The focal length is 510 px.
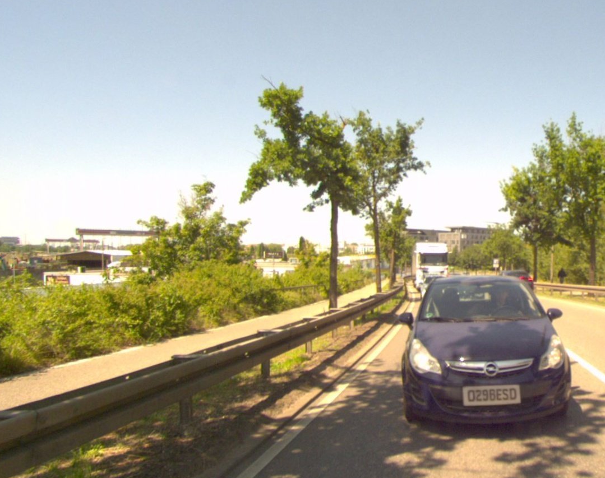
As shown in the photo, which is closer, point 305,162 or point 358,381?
point 358,381

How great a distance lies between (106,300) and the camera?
11.3 m

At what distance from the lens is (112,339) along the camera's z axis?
36.6 feet

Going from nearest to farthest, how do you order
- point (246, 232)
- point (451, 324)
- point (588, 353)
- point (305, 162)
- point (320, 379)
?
point (451, 324)
point (320, 379)
point (588, 353)
point (305, 162)
point (246, 232)

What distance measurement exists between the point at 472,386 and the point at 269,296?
15.6m

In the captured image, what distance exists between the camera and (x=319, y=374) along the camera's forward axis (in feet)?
26.2

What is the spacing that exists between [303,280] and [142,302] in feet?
45.9

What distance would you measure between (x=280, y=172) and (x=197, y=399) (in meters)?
8.68

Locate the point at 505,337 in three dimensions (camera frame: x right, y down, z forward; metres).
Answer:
(2.04, 0.99, 4.84)

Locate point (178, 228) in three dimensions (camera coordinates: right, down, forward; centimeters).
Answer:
(-411, -33, 2149)

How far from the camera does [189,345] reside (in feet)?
39.9

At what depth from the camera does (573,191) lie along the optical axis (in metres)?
23.7

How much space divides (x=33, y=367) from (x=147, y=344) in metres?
2.75

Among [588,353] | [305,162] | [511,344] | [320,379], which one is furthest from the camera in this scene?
[305,162]

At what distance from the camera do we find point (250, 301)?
17.7 metres

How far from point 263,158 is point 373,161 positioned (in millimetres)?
12669

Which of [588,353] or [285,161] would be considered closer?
[588,353]

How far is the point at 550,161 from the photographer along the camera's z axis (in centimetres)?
2336

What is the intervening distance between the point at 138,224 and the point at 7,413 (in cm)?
1487

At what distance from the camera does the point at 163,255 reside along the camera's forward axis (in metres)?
22.2

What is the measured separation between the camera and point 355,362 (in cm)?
916

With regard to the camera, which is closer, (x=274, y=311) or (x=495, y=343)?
(x=495, y=343)

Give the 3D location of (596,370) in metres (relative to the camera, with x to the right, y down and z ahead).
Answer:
(4.55, 2.04, 6.98)
